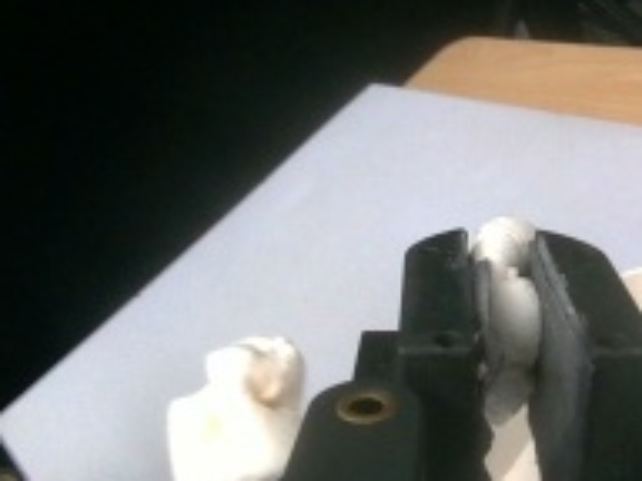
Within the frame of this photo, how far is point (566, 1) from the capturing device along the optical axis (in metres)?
1.392

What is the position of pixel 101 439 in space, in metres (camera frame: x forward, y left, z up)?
(0.438, 0.124, -0.115)

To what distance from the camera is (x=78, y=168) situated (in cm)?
98.7

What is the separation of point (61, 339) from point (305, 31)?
55.3 centimetres

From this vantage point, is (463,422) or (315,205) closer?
(463,422)

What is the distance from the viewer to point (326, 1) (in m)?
1.114

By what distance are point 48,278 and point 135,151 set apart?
0.651 ft

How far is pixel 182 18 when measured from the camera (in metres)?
1.008

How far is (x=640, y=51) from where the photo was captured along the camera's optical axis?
479mm

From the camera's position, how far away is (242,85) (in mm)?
1067

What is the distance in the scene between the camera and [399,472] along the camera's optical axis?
0.203ft

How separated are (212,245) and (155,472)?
0.192 meters

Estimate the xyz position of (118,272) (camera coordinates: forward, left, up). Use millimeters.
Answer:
(1032, 268, -44)

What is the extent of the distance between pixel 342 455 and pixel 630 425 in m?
0.032

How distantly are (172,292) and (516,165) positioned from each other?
0.252 metres

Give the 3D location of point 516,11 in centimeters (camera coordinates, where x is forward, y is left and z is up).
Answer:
(139.9, -38.6, 45.2)

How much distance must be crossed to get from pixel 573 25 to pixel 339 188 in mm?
1110

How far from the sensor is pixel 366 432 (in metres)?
0.067

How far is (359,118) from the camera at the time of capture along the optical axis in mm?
572

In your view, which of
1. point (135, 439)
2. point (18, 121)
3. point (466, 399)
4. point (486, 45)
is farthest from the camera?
point (18, 121)

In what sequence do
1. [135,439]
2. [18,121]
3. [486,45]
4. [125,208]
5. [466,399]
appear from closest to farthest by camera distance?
[466,399] < [135,439] < [486,45] < [18,121] < [125,208]

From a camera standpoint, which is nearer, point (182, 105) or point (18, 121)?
point (18, 121)

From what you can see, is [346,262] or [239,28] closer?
[346,262]
